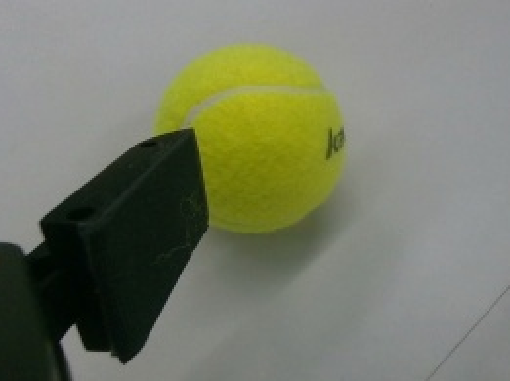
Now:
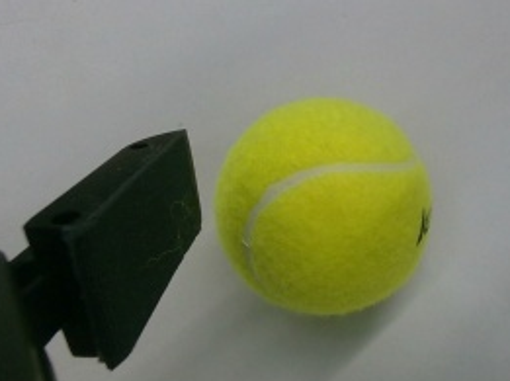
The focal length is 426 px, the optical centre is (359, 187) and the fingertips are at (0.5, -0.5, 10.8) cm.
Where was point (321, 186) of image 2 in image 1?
[232, 103]
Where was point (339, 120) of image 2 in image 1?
[250, 54]
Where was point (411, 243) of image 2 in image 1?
[319, 155]
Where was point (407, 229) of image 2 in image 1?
[313, 141]
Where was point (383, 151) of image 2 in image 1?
[289, 77]
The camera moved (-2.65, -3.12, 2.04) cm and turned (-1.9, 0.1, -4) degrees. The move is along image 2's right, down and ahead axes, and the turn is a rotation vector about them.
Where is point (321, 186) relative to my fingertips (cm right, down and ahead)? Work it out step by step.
In image 1: (232, 103)
Lens distortion: small
Corrected for the turn = (232, 103) rotated by (1.9, -0.1, 4) degrees = (237, 79)
Shift in y = 79 − 186 = -107 px
Pixels from centre = 79 − 187 = -108 px
Depth = (focal length × move down − pixels from centre × move ahead) ÷ shift = (426 × (-3.12) − (-108) × 2.04) ÷ (-107) = (-1329.12 − (-220.32)) ÷ (-107) = -1108.8 ÷ (-107) = 10.4 cm
Right of the camera = (x − centre x) × depth ÷ focal length = (321 − 359) × 10.4 ÷ 426 = -0.9 cm
Down from the camera = (y − centre y) × depth ÷ focal length = (186 − 187) × 10.4 ÷ 426 = 0.0 cm
Offset = (right, down, depth) − fingertips = (-0.9, 0.0, 10.4) − (0.5, -0.5, 10.8) = (-1.4, 0.5, -0.4) cm
Between the fingers? yes
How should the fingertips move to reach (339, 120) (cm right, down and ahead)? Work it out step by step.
In image 1: (250, 54)
Lens distortion: small
Corrected for the turn = (250, 54) rotated by (1.9, -0.1, 4) degrees = (258, 31)
Shift in y = 31 − 120 = -89 px
Pixels from centre = 31 − 187 = -156 px
Depth = (focal length × move down − pixels from centre × move ahead) ÷ shift = (426 × (-3.12) − (-156) × 2.04) ÷ (-89) = (-1329.12 − (-318.24)) ÷ (-89) = -1010.88 ÷ (-89) = 11.4 cm
Right of the camera = (x − centre x) × depth ÷ focal length = (339 − 359) × 11.4 ÷ 426 = -0.5 cm
Down from the camera = (y − centre y) × depth ÷ focal length = (120 − 187) × 11.4 ÷ 426 = -1.8 cm
Offset = (right, down, depth) − fingertips = (-0.5, -1.8, 11.4) − (0.5, -0.5, 10.8) = (-1.0, -1.3, 0.6) cm
Between the fingers? maybe
